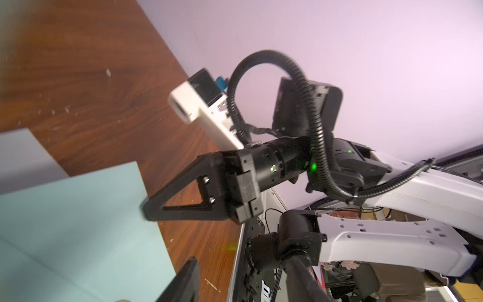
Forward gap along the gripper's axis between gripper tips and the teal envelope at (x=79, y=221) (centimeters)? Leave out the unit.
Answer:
4.1
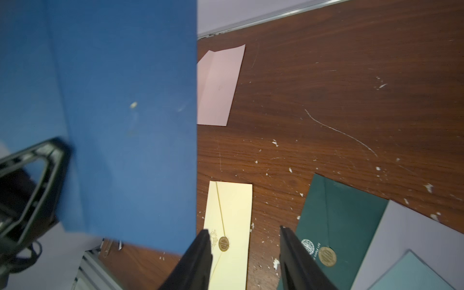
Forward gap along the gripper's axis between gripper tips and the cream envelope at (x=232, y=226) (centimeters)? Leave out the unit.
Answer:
16.7
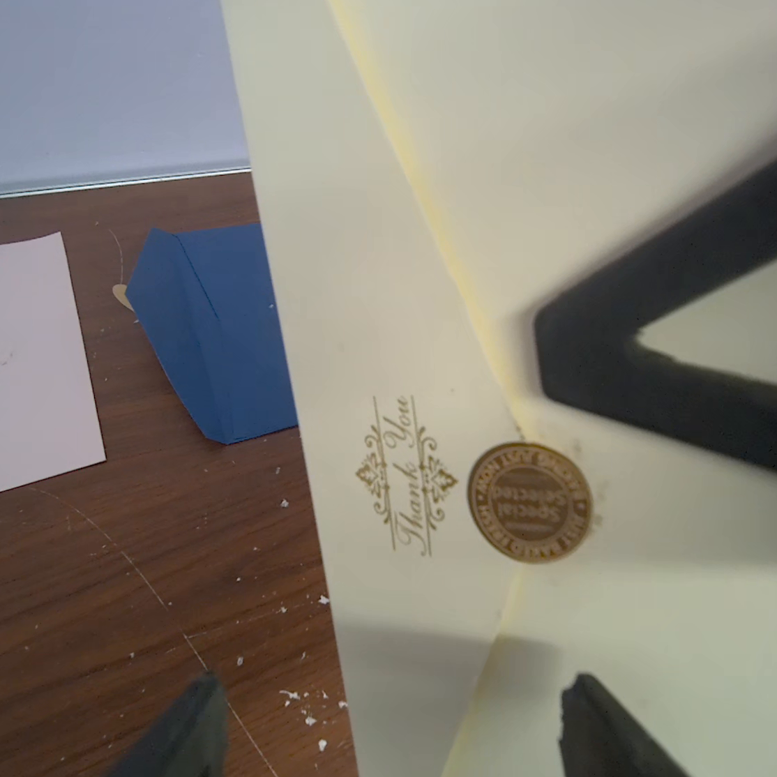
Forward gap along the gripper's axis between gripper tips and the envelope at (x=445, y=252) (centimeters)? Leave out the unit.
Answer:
3.0
